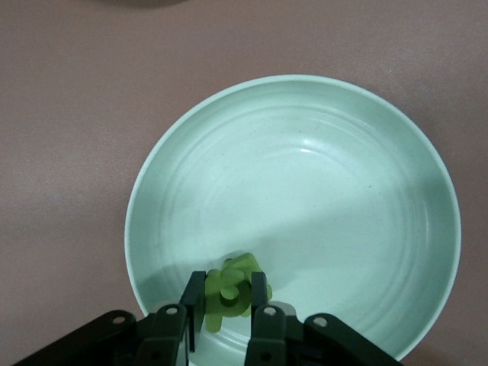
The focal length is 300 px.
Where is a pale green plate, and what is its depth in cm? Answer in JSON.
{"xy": [300, 171], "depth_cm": 19.1}
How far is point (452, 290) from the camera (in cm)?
20.3
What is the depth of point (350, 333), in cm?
10.3
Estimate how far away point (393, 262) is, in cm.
19.5
